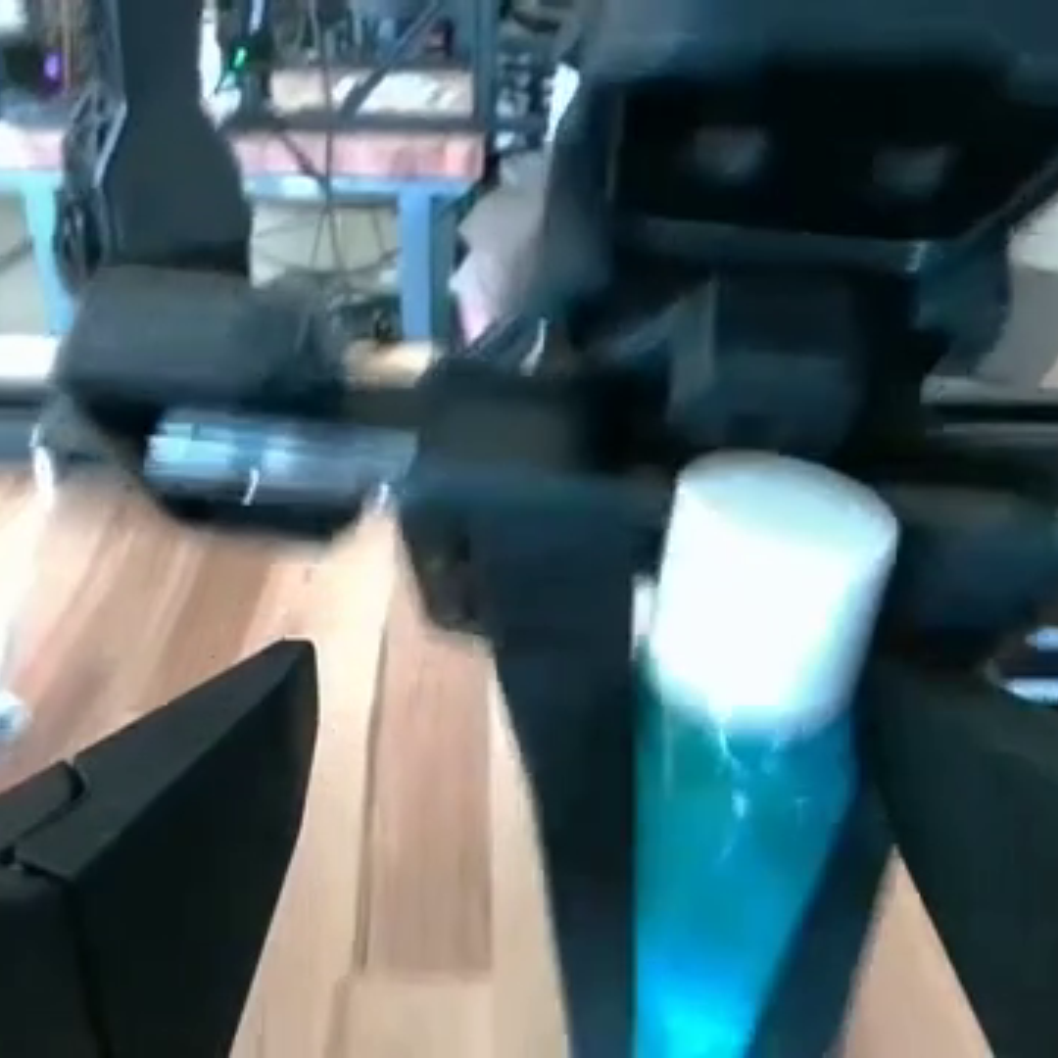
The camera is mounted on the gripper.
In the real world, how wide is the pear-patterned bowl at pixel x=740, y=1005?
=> no pear-patterned bowl in view
